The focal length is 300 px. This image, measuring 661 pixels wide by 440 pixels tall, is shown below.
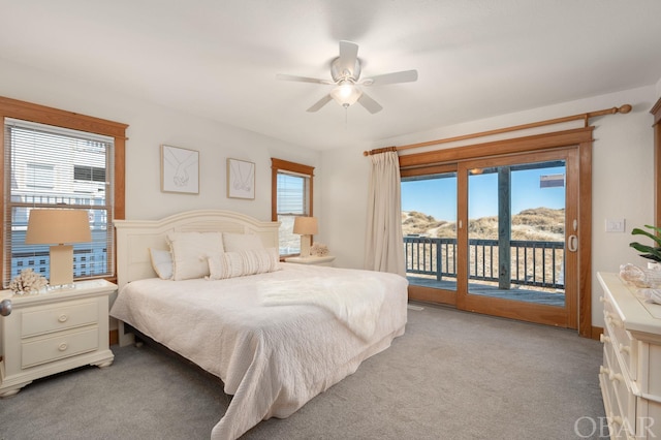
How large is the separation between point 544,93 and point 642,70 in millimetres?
677

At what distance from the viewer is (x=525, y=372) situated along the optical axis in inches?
90.2

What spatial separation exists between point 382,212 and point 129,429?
3598 mm

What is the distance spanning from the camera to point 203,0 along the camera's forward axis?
1.71 m

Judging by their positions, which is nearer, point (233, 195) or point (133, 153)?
point (133, 153)

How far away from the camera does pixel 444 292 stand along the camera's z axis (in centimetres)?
417

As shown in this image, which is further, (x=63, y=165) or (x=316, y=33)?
(x=63, y=165)

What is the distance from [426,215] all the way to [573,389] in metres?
2.69

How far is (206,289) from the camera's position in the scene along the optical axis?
2.37 meters

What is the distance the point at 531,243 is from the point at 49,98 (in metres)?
5.09

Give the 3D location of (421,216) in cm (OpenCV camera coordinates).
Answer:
(137, -5, 445)

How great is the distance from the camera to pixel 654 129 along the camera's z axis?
278cm

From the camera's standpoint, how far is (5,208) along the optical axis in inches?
92.7

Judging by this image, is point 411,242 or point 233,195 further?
point 411,242

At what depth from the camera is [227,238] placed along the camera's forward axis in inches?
135

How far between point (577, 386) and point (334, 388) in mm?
1704

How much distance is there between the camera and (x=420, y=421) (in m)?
1.72

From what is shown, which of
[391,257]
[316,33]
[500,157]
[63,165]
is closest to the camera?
[316,33]

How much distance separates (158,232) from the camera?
3127 mm

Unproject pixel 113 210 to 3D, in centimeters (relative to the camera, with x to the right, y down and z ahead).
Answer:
(-210, -9, 288)

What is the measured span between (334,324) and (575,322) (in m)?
2.87

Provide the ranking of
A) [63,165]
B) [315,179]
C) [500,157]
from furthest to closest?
1. [315,179]
2. [500,157]
3. [63,165]

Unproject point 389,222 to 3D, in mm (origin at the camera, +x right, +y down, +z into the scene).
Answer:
(878, 38, 4395)
